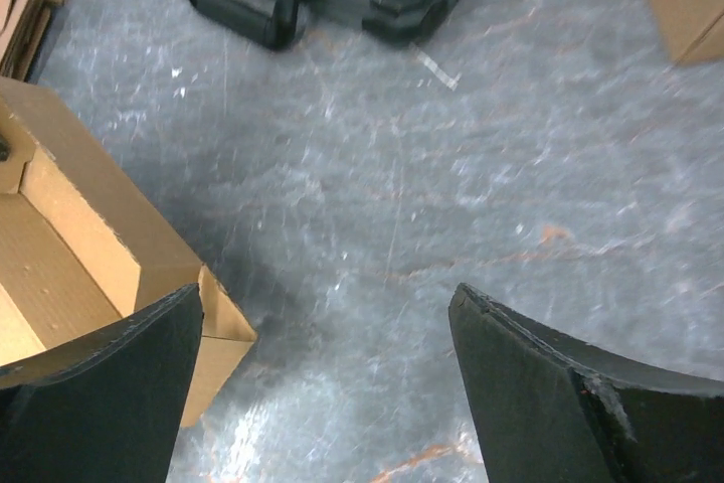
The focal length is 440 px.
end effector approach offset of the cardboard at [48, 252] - 10.3 cm.
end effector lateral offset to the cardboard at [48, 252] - 19.4 cm to the left.
